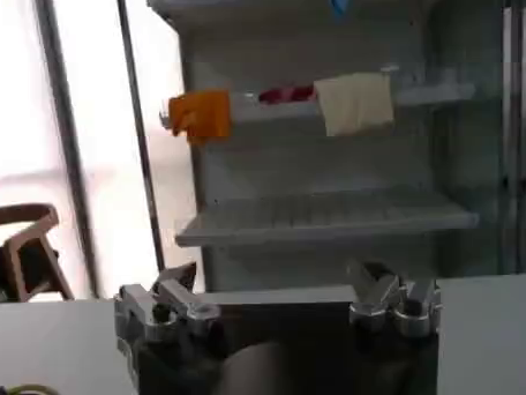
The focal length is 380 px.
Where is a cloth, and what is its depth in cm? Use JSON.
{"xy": [354, 96], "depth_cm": 106.9}
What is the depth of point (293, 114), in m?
1.122
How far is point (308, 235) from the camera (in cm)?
113.2
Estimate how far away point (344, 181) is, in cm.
149.2
